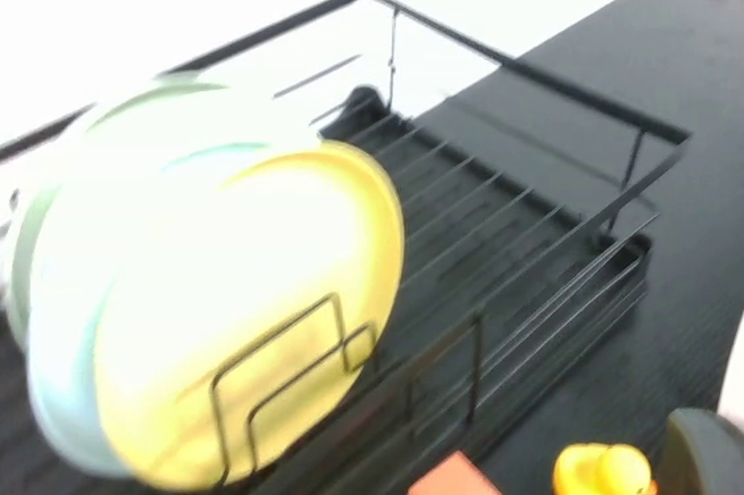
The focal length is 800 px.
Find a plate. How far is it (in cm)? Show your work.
Position in the image: (303, 228)
Endpoints: (108, 440), (394, 189)
Size in pixels = sqrt((394 - 108)^2 + (440 - 189)^2) = 381 px
Actual size: about 19.8 cm
Distance = focal length * actual size / size in pixels = 800 * 19.8 / 381 = 41.6 cm
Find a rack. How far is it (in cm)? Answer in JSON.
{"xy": [473, 265], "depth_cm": 65.7}
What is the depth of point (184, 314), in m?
0.412
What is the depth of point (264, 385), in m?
0.458
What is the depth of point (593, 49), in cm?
92.8
